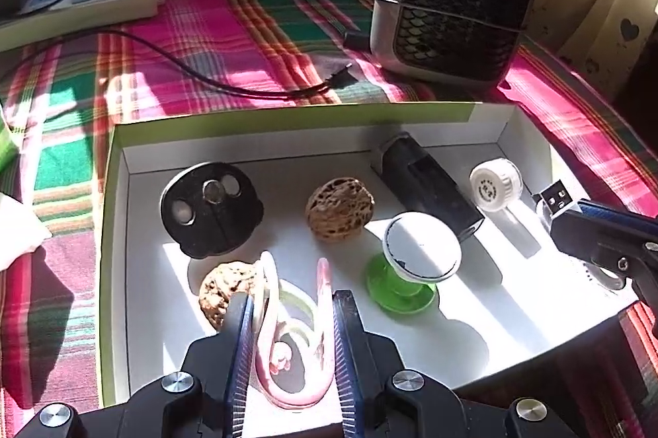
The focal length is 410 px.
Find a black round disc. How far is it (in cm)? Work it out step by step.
Location: (212, 209)
Endpoints: (188, 168), (232, 250)
Size in pixels = √((232 − 188)² + (250 − 168)²) = 93 px
True size ≈ 4.1 cm
Distance = focal length × true size ÷ size in pixels = 410 × 4.1 ÷ 93 = 18.1 cm
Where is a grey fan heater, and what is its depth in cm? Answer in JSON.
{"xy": [452, 1], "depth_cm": 23.7}
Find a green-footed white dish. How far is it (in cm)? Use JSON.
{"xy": [414, 259], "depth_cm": 15.1}
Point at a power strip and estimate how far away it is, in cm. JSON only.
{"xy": [58, 12], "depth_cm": 29.4}
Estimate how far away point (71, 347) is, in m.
0.14
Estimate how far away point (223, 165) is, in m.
0.18
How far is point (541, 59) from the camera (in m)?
0.38
